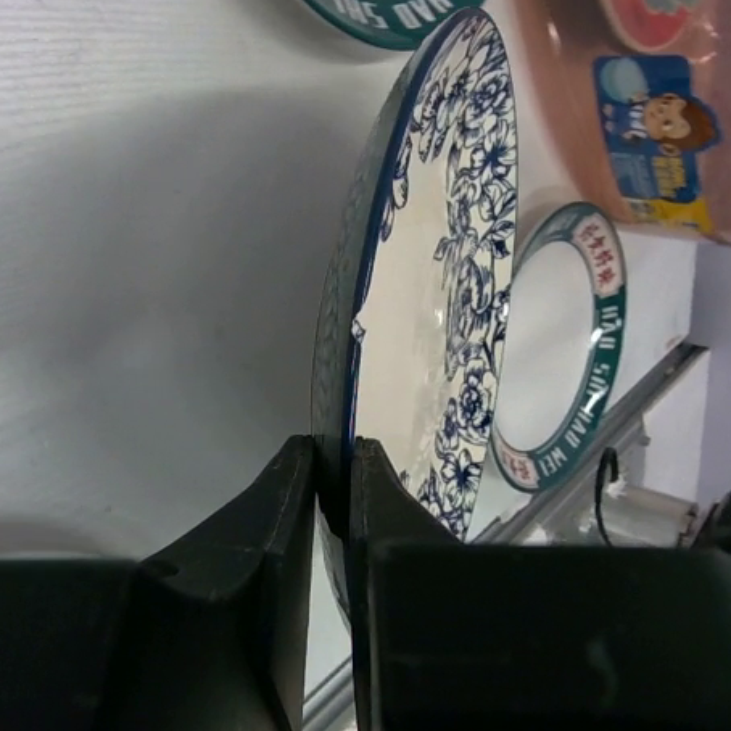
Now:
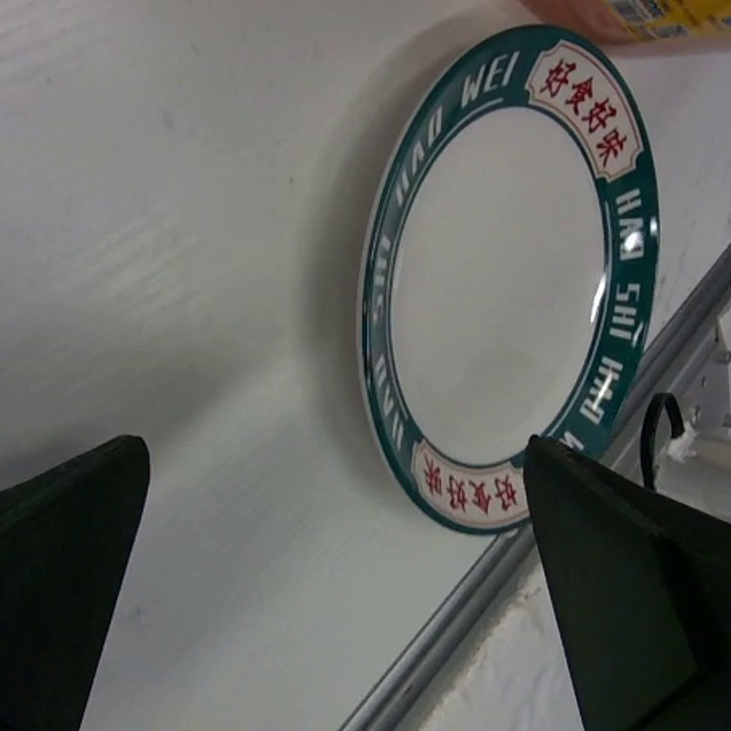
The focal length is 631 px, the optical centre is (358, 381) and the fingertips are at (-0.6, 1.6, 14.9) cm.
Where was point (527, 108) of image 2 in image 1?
[569, 243]
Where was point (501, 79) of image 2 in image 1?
[564, 225]
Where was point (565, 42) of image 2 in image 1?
[597, 214]
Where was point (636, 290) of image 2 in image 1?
[606, 368]
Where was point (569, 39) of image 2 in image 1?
[599, 213]
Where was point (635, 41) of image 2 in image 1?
[632, 222]
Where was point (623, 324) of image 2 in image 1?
[595, 388]
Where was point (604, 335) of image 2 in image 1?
[584, 393]
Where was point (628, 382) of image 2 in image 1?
[594, 429]
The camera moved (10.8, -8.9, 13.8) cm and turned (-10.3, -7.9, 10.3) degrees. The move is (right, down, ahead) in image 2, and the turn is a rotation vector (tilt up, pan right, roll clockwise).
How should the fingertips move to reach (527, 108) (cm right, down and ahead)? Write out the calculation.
In image 1: (569, 243)
Lens distortion: small
With the camera's turn undone = (569, 243) rotated by (10.3, 7.9, -10.3) degrees = (645, 57)
Parallax in x = 645 − 527 = 118 px
Pixels from centre = 645 − 358 = 287 px
Depth = (focal length × move right − pixels from centre × move ahead) ÷ parallax = (631 × 10.8 − 287 × 13.8) ÷ 118 = (6814.8 − 3960.6) ÷ 118 = 2854.2 ÷ 118 = 24.2 cm
Right of the camera = (x − centre x) × depth ÷ focal length = (527 − 358) × 24.2 ÷ 631 = 6.5 cm
Down from the camera = (y − centre y) × depth ÷ focal length = (108 − 381) × 24.2 ÷ 631 = -10.5 cm
From the fingertips = (right, down, depth) − fingertips = (6.5, -10.5, 24.2) − (-0.6, 1.6, 14.9) = (7.1, -12.1, 9.3) cm
Between the fingers? no
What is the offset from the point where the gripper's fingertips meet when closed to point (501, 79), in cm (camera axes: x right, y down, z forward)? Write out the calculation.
In image 1: (564, 225)
Lens distortion: small
With the camera's turn undone = (564, 225) rotated by (10.3, 7.9, -10.3) degrees = (637, 36)
Parallax in x = 637 − 501 = 136 px
Pixels from centre = 637 − 358 = 279 px
Depth = (focal length × move right − pixels from centre × move ahead) ÷ parallax = (631 × 10.8 − 279 × 13.8) ÷ 136 = (6814.8 − 3850.2) ÷ 136 = 2964.6 ÷ 136 = 21.8 cm
Right of the camera = (x − centre x) × depth ÷ focal length = (501 − 358) × 21.8 ÷ 631 = 4.9 cm
Down from the camera = (y − centre y) × depth ÷ focal length = (79 − 381) × 21.8 ÷ 631 = -10.4 cm
From the fingertips = (right, down, depth) − fingertips = (4.9, -10.4, 21.8) − (-0.6, 1.6, 14.9) = (5.5, -12.0, 6.9) cm
Between the fingers? no
